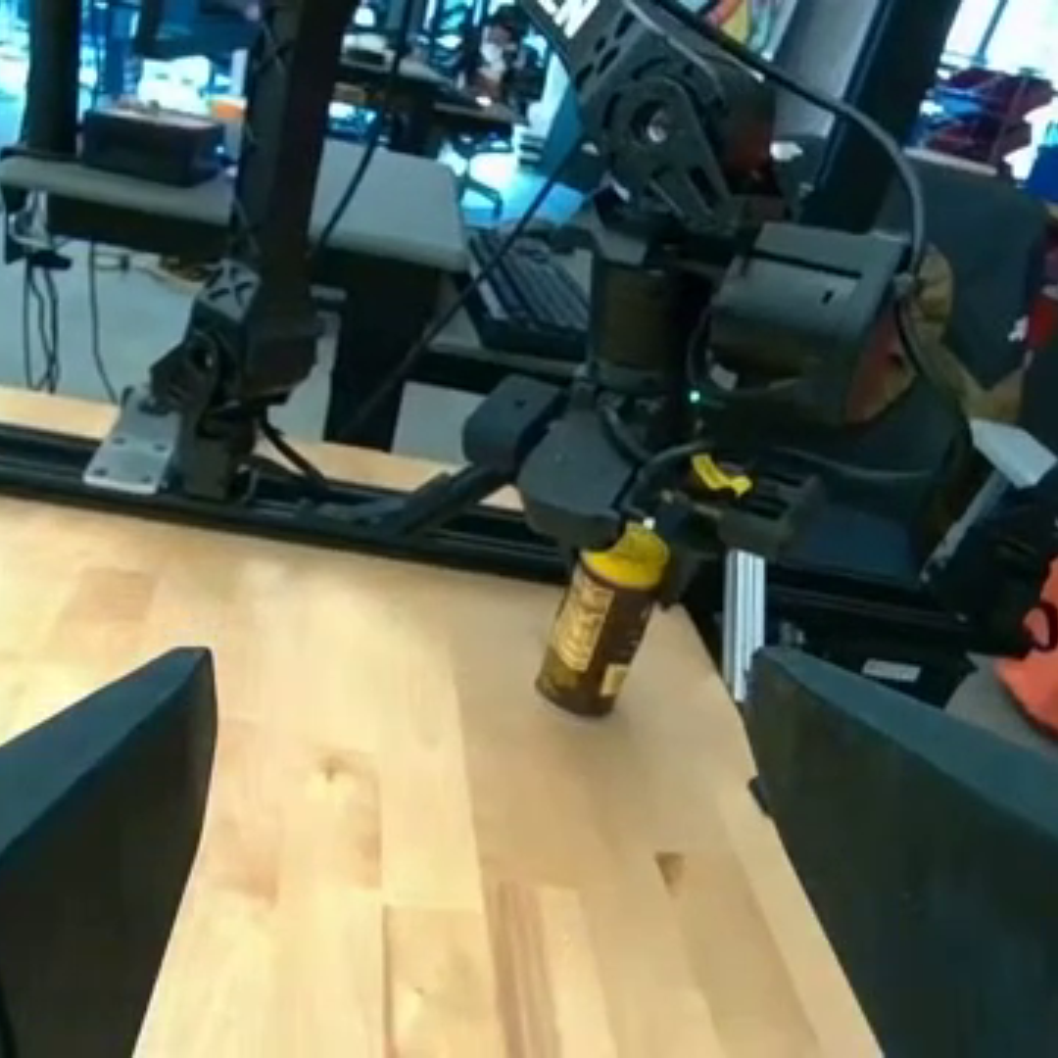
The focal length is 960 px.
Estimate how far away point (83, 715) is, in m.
0.085
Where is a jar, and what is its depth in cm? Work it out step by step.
Pixel: (598, 624)
Opposite edges: (561, 600), (644, 630)
Size in the image = sqrt((644 - 561)^2 + (630 - 600)^2) = 88 px
Actual size ≈ 5.0 cm
Depth = focal length * actual size / size in the image = 960 * 5.0 / 88 = 54.5 cm
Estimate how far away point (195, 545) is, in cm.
64.7
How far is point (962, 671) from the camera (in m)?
0.733
